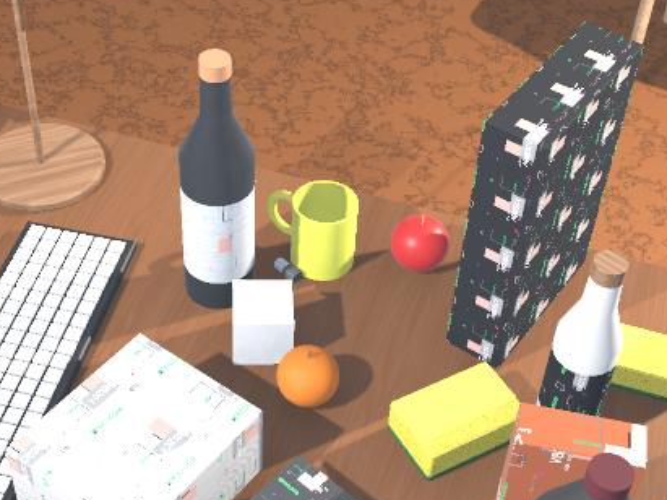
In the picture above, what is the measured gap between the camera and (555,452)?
3.180 ft

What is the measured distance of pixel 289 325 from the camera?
1.211m

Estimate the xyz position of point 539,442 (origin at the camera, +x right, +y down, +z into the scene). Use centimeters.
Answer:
(16.4, 15.3, 97.2)

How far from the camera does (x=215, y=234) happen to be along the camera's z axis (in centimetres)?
122.3

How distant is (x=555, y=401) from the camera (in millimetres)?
1152

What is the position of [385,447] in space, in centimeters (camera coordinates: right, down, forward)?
(5.0, 19.2, 118.4)

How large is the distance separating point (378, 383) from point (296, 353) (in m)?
0.102

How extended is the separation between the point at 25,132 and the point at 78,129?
6.5 centimetres

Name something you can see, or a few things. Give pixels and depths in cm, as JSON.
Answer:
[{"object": "bottle", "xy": [216, 190], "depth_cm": 118.2}, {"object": "box", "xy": [539, 190], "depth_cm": 109.3}]

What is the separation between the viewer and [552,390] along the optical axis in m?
1.148

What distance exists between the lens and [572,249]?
1300 millimetres

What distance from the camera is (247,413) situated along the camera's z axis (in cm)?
109.1

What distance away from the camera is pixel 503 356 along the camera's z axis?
49.55 inches
